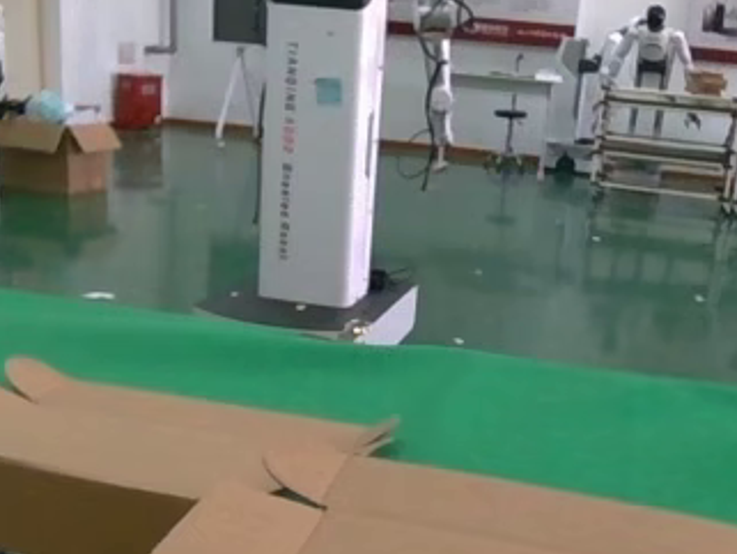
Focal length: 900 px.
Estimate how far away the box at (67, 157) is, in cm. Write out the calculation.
Actual size ≈ 60.7 cm
Edges: (1, 154), (111, 160)
Size in the image = √((111 - 1)² + (160 - 154)²) = 110 px
Distance from the camera = focal length × actual size / size in the image = 900 × 60.7 / 110 = 496.6 cm
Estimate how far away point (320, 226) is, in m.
2.525
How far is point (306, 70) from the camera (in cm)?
240.6
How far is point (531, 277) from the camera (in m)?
4.206
